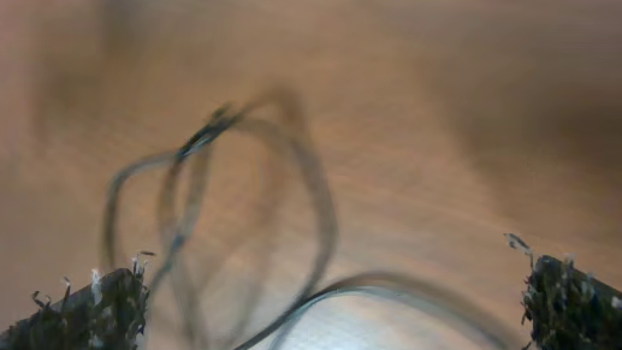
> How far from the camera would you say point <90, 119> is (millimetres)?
Maybe 370 millimetres.
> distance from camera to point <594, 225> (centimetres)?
About 20.5 centimetres.
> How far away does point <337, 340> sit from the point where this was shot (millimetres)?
The camera is 248 millimetres from point <337, 340>.
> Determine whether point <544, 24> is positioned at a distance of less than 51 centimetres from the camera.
yes
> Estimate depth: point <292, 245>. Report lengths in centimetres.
It's about 27.0 centimetres away.
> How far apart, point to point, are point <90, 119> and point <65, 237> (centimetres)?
Approximately 10.9 centimetres.
